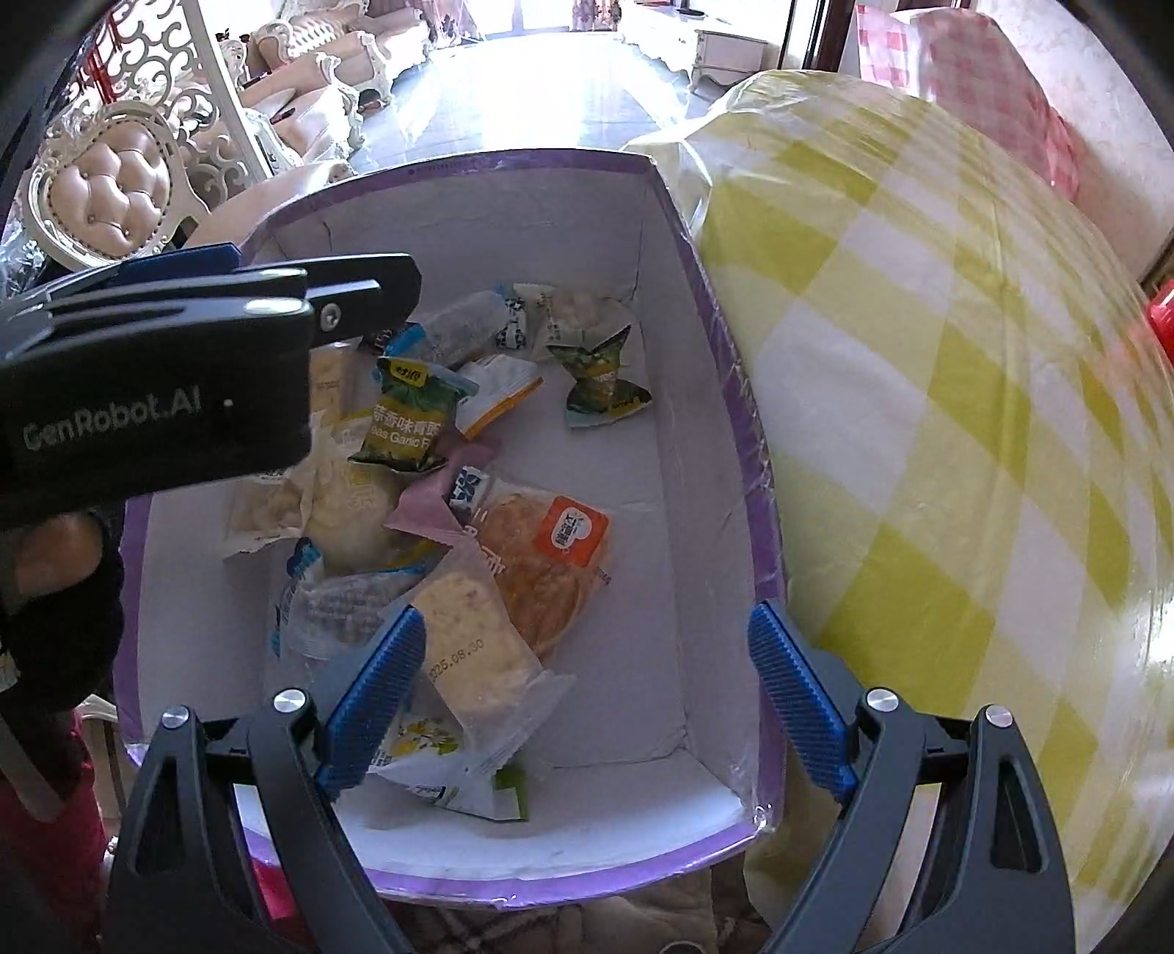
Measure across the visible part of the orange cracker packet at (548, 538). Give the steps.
Actual size: about 5.6 cm
Edge pixels: (491, 569), (601, 511)
Size in the image = sqrt((601 - 491)^2 + (569 - 511)^2) = 124 px
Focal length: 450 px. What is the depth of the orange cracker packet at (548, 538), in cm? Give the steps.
Distance from the camera = focal length * actual size / size in the image = 450 * 5.6 / 124 = 20.3 cm
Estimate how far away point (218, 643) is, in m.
0.164
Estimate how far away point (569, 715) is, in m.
0.203
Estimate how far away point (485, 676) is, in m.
0.153
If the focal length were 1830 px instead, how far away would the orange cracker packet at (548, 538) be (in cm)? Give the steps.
Distance from the camera = focal length * actual size / size in the image = 1830 * 5.6 / 124 = 82.6 cm
